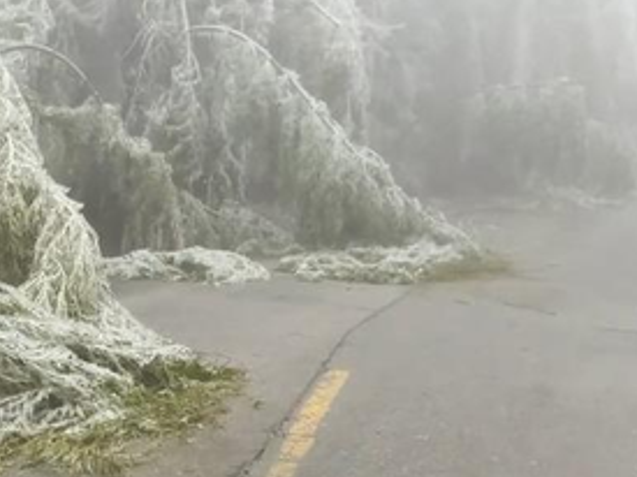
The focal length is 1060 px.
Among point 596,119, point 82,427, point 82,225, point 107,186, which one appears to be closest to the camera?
point 82,427

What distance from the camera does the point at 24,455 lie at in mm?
4832

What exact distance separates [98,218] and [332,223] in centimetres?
295

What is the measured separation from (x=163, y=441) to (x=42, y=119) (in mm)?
6269

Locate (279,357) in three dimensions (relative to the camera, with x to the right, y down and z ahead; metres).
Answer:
(-0.27, 0.82, 7.29)

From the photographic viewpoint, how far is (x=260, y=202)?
13830mm

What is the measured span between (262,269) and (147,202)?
1443 mm

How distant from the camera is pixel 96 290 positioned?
6.47 metres

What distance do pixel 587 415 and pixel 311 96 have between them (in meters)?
8.44

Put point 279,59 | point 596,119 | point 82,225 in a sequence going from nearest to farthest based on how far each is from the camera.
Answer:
point 82,225
point 279,59
point 596,119

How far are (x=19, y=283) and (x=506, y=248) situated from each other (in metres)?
10.3

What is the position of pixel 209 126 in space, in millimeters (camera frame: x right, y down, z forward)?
(-1336, -1368, 13022)

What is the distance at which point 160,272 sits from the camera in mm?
10607

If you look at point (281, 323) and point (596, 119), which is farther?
point (596, 119)

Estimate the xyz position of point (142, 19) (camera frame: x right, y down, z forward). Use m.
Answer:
(-2.21, -2.74, 13.40)

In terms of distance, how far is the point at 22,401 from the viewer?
5.09 m

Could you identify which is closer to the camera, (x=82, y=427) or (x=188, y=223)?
(x=82, y=427)

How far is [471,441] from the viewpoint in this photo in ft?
17.8

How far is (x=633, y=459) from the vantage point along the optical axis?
523cm

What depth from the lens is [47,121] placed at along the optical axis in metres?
10.8

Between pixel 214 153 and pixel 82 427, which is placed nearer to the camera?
pixel 82 427

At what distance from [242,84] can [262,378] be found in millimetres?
6978

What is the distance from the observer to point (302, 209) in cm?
1305
